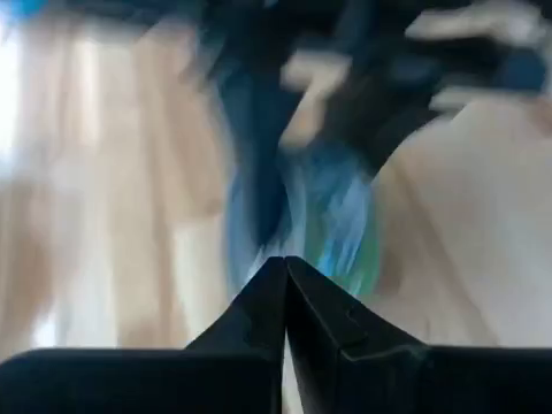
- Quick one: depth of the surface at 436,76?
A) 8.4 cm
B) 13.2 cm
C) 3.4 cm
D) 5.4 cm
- B
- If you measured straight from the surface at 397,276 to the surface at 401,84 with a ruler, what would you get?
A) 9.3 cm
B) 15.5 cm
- A
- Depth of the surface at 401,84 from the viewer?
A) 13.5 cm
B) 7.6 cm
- A
